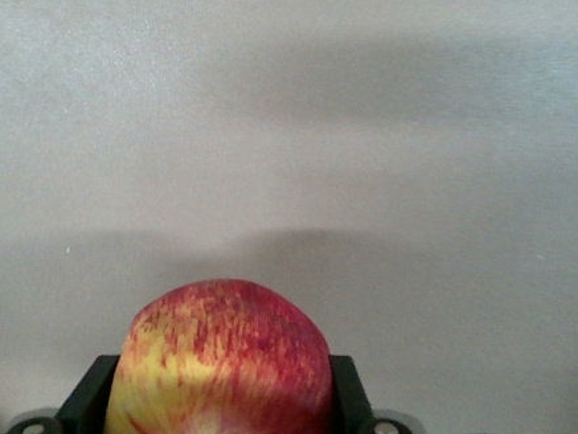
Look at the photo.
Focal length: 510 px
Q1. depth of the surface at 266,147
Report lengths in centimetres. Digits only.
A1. 21.5

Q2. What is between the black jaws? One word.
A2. Apple

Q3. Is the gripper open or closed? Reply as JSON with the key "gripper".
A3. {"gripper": "closed"}

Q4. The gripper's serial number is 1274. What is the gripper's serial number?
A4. It's 1274.

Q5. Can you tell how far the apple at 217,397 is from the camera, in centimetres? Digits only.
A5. 12.2

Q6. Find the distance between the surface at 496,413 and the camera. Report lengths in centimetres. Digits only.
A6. 25.4

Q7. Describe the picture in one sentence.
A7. A red and yellow apple sits between the black jaws of a gripper, against a plain grey surface.

